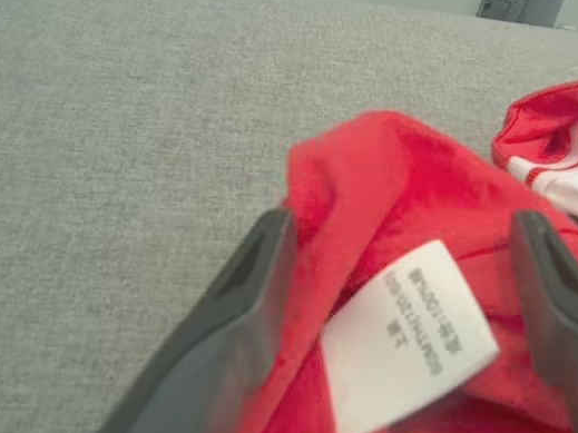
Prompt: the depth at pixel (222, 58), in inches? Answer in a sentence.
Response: From the lens, pixel (222, 58) is about 8 inches away.

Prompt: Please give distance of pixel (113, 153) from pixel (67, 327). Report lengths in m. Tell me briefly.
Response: Straight-line distance, pixel (113, 153) to pixel (67, 327): 0.06 metres.

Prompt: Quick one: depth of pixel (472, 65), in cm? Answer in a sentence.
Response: From where the picture was taken, pixel (472, 65) is about 22 centimetres away.

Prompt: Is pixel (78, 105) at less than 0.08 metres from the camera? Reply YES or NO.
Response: NO

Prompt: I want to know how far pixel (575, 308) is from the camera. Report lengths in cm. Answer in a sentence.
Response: The range from the camera to pixel (575, 308) is 8 centimetres.

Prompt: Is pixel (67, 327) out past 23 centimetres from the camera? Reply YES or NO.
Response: NO

